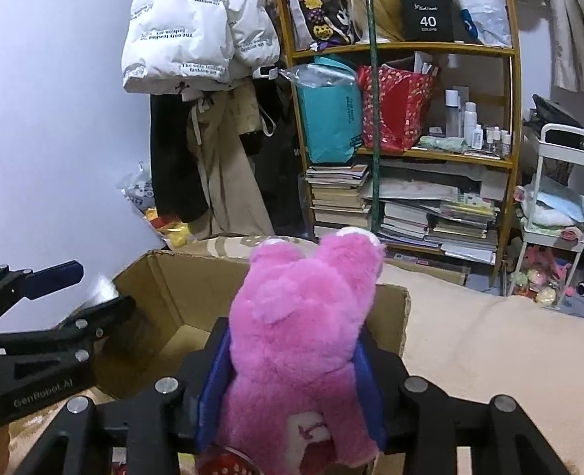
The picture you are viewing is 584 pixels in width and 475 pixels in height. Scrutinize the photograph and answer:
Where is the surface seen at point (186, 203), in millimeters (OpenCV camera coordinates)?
(-366, -120, 1033)

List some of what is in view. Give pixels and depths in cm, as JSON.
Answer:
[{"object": "pink plush bear", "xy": [306, 330], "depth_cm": 8.8}, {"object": "beige patterned blanket", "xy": [517, 366], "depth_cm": 23.2}]

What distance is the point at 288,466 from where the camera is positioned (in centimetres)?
7.7

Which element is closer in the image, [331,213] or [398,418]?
[398,418]

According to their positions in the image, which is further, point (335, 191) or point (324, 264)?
point (335, 191)

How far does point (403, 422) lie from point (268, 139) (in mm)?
1116

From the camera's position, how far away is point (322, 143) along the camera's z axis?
0.924 metres

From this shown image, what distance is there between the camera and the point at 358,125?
34.86 inches

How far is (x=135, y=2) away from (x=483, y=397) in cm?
108.0

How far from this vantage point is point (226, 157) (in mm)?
1027

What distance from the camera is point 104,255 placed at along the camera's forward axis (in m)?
1.075

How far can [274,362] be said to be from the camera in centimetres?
8.6

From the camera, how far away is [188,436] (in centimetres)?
6.0

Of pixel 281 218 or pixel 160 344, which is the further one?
pixel 281 218

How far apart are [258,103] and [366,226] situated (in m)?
0.573

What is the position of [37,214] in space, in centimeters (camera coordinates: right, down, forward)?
(-88.9, -8.9, 81.3)

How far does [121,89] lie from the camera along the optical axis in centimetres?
97.3

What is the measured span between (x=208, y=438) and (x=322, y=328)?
46mm
